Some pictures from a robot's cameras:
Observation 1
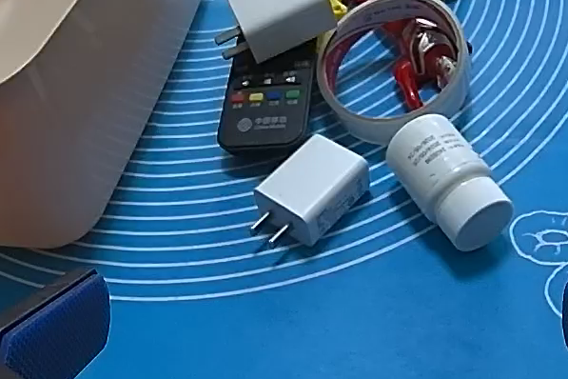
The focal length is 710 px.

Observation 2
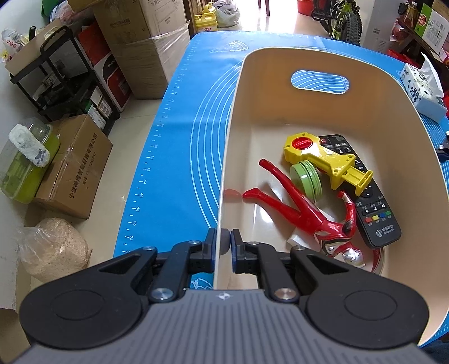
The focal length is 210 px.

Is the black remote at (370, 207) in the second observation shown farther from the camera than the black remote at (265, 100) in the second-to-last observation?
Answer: no
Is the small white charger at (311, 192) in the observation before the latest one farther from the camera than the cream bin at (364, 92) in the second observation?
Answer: yes
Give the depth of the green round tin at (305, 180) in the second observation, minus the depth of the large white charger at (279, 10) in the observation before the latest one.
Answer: -181 mm
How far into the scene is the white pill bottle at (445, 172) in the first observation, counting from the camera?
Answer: 319 mm
